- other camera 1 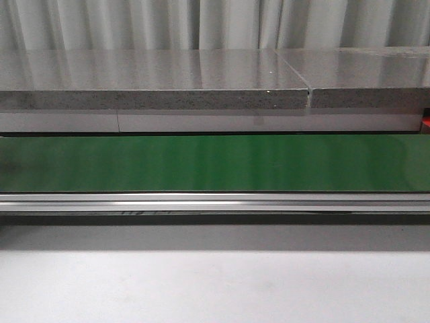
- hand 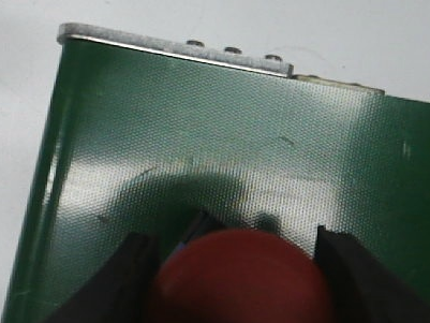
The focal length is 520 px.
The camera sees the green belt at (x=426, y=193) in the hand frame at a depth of 174 mm.
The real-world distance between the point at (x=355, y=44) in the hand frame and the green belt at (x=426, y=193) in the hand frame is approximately 102 mm.
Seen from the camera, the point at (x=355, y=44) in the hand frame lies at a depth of 251 mm.
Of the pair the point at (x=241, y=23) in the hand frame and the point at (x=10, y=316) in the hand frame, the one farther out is the point at (x=241, y=23) in the hand frame.
